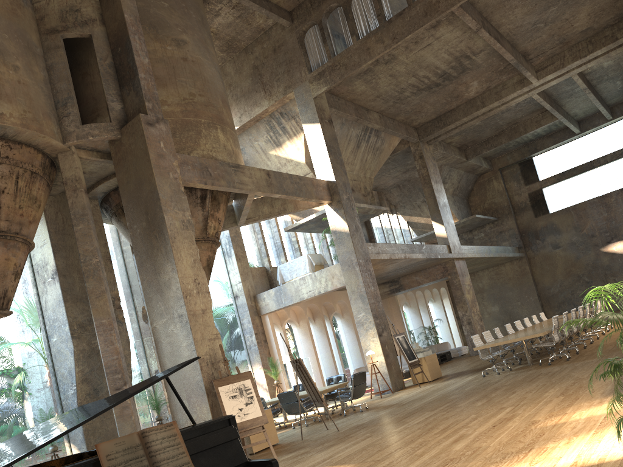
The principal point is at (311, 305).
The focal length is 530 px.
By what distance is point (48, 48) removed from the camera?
9.87 metres

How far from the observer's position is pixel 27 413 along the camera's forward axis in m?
42.8

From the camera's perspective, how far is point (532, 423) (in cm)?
664

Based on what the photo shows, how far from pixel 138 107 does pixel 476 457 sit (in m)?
8.36

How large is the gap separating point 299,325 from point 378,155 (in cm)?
734

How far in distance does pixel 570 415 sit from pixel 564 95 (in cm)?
1993

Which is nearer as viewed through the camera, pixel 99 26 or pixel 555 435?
pixel 555 435

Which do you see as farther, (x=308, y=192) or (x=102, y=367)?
(x=308, y=192)

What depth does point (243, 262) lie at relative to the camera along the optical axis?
1826 cm

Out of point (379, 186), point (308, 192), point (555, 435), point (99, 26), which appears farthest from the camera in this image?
point (379, 186)

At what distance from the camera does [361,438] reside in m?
8.75

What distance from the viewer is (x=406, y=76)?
55.8 ft

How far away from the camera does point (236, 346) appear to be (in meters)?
59.3

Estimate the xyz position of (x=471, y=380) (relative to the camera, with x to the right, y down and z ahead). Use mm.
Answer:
(3859, 1803, 12918)

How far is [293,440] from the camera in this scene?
10585 millimetres

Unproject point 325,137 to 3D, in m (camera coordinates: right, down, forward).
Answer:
(0.40, -4.87, 15.50)

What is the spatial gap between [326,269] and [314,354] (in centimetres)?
427

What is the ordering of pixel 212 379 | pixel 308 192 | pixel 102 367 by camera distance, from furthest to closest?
1. pixel 308 192
2. pixel 102 367
3. pixel 212 379

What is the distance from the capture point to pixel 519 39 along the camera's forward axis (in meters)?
16.5

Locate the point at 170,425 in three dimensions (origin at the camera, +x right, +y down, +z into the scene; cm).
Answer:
(-64, 54, 241)

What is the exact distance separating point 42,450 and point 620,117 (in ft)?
139

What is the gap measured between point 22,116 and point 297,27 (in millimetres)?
9555

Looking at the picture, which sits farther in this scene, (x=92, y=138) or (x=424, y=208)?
(x=424, y=208)
